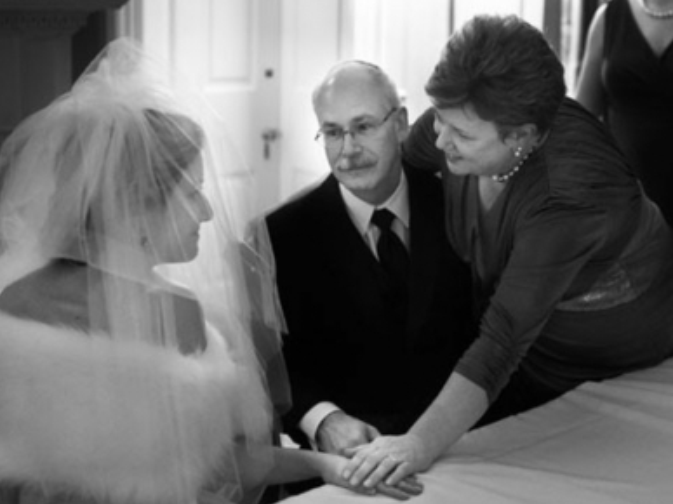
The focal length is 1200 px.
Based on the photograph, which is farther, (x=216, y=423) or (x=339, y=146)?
(x=339, y=146)

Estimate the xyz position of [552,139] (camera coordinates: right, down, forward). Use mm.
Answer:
(379, -197, 2097)

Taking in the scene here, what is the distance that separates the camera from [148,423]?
5.78ft

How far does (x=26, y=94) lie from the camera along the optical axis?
4.58 m

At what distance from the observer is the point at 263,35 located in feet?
18.4

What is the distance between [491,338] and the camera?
193 centimetres

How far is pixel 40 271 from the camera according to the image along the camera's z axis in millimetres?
1795

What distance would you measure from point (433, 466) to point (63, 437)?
0.53 meters

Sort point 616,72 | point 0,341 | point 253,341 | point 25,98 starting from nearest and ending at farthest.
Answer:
point 0,341, point 253,341, point 616,72, point 25,98

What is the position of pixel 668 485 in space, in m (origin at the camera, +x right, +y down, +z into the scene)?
(0.48, 0.34, 1.72)

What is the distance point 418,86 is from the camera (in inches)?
215

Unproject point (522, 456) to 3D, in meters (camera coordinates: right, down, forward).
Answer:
(0.29, 0.32, 1.84)

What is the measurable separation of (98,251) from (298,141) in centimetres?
388

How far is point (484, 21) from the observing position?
1.98 metres

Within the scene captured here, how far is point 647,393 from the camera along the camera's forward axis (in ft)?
7.02

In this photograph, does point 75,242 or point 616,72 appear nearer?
point 75,242

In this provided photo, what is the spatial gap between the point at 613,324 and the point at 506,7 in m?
3.09

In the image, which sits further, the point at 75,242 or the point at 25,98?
the point at 25,98

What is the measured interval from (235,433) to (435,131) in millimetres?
760

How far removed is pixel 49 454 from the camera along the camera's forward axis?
169cm

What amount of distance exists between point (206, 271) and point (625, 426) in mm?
740

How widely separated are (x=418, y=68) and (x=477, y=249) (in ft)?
10.7

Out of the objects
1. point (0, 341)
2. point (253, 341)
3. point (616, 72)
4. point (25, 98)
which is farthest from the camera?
point (25, 98)
